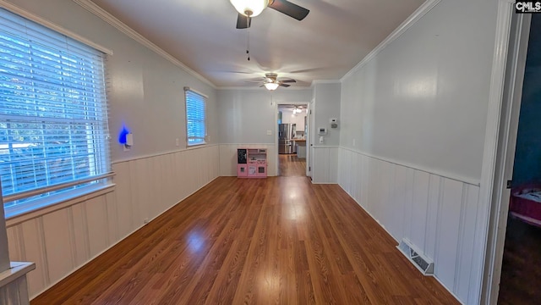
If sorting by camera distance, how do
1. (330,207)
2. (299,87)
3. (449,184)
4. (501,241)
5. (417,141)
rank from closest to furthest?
(501,241)
(449,184)
(417,141)
(330,207)
(299,87)

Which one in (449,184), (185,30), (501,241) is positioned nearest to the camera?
(501,241)

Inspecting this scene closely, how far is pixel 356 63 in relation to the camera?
152 inches

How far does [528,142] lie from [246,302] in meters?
2.85

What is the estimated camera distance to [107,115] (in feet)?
7.66

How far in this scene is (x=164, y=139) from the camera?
11.3 feet

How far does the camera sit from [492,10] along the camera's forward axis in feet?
4.69

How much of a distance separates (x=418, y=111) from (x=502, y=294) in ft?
5.42

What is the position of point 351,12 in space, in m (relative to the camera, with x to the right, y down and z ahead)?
(0.85, -1.47, 2.20)

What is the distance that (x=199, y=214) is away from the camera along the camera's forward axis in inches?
132

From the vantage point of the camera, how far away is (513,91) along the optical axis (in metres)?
1.35

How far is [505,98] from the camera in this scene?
1.36 m

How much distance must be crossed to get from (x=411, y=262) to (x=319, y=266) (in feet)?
3.09

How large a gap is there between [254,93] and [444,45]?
4.68m

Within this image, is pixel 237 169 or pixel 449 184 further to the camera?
pixel 237 169

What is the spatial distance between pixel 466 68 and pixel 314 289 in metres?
2.15

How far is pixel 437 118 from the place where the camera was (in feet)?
6.26

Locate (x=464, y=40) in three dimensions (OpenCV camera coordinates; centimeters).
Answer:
(152, -88, 164)

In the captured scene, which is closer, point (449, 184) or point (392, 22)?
point (449, 184)

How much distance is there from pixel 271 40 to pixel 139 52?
1808 mm

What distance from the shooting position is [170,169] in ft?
11.8

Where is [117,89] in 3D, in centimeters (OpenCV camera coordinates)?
(-180, -74, 247)

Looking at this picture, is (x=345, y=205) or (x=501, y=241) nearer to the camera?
(x=501, y=241)
